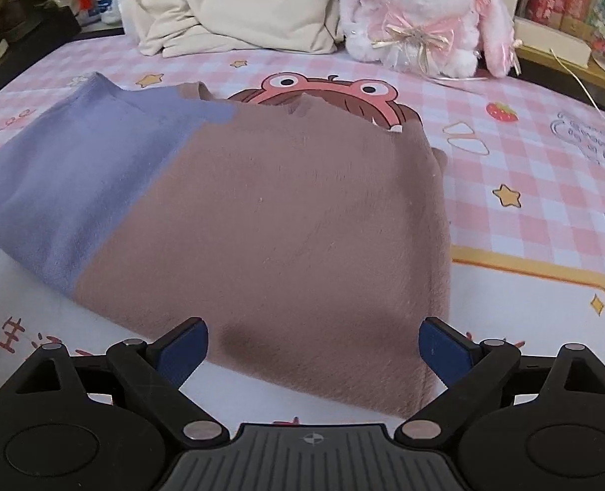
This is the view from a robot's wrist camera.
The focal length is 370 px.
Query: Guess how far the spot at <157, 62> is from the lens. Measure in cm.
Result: 42.6
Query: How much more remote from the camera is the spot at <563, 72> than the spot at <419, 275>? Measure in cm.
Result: 19.2
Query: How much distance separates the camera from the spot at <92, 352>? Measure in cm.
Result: 19.0
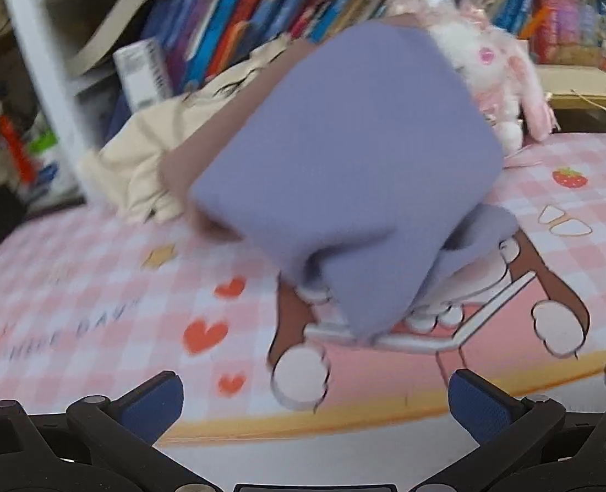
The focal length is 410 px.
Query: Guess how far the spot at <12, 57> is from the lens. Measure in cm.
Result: 66.9
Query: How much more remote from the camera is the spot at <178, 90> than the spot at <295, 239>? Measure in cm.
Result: 27.0
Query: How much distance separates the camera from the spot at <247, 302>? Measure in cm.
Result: 29.5
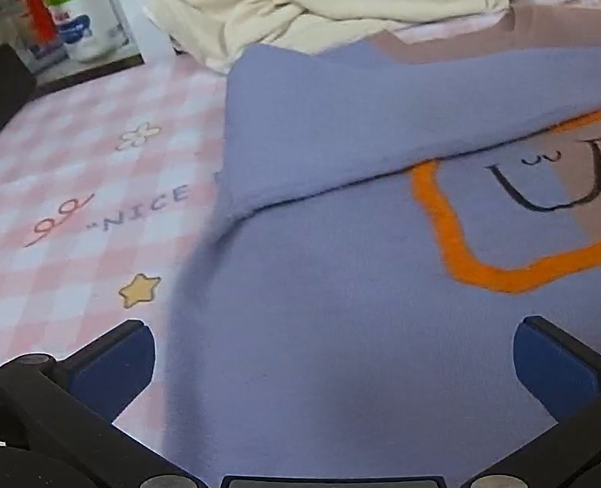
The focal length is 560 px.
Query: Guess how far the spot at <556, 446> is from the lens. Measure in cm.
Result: 7.0
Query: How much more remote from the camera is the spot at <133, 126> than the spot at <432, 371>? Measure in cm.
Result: 25.4
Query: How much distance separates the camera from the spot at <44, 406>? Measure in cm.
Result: 8.1
